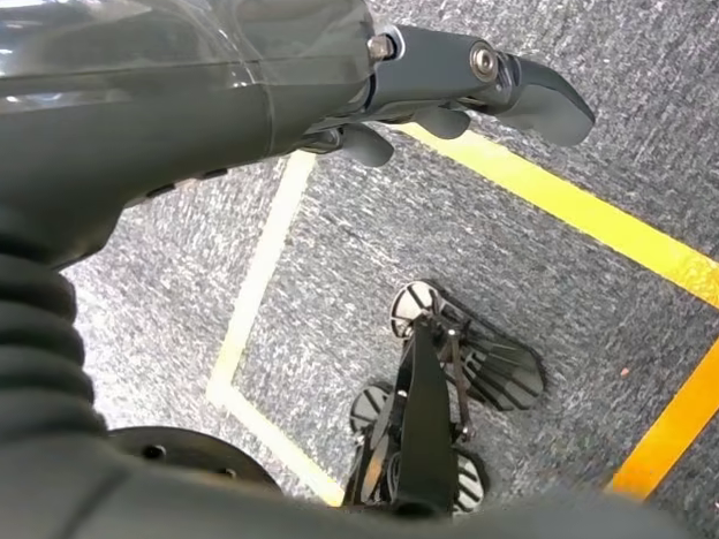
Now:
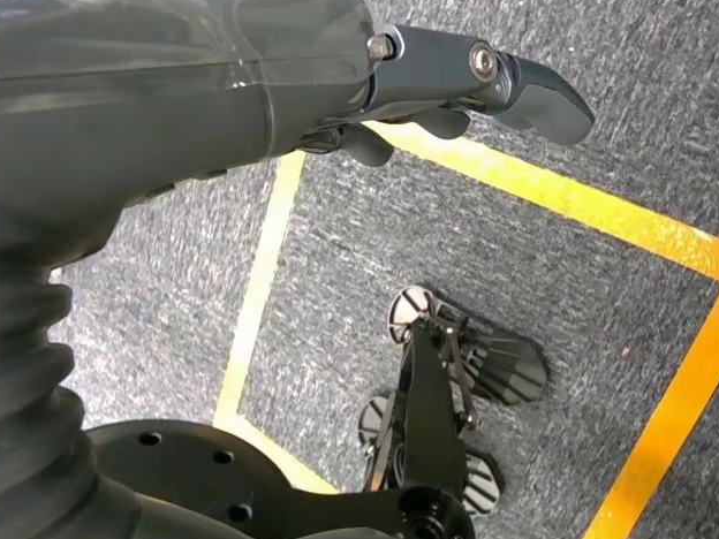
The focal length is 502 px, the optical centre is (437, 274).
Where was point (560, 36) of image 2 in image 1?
[596, 46]
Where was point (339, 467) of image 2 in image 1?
[327, 448]
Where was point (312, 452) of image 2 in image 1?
[302, 431]
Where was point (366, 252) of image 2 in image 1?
[375, 242]
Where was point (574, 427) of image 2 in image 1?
[564, 439]
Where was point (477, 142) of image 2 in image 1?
[499, 145]
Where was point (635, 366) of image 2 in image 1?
[632, 388]
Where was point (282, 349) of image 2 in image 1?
[282, 328]
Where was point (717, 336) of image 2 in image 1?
[718, 368]
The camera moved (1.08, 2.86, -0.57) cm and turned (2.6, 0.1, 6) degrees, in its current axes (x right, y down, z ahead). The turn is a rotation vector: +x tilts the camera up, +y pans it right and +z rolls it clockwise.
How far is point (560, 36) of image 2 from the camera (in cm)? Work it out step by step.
Same point in image 1: (596, 46)
Lens distortion: small
With the camera's turn undone = (596, 46) rotated by (-2.6, -0.1, -6) degrees = (569, 58)
Disparity in y = 58 − 36 = 22 px
Pixels from centre = 58 − 274 = -216 px
Depth = (focal length × move down − pixels from centre × move ahead) / disparity = (502 × 2.86 − (-216) × (-0.57)) / 22 = (1435.72 − 123.12) / 22 = 1312.6 / 22 = 59.7 cm
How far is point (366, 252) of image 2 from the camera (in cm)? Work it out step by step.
Same point in image 1: (375, 242)
Lens distortion: small
With the camera's turn undone = (375, 242) rotated by (-2.6, -0.1, -6) degrees = (372, 271)
Disparity in y = 271 − 252 = 19 px
Pixels from centre = 271 − 274 = -3 px
Depth = (focal length × move down − pixels from centre × move ahead) / disparity = (502 × 2.86 − (-3) × (-0.57)) / 19 = (1435.72 − 1.71) / 19 = 1434.01 / 19 = 75.5 cm
